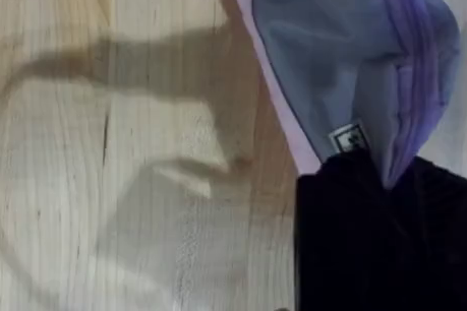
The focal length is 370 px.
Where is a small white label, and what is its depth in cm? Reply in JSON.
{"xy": [347, 137], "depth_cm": 18.9}
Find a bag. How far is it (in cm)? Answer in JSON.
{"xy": [352, 24], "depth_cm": 17.9}
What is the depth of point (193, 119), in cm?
23.7
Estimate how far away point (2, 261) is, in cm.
21.6
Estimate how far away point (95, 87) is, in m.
0.223
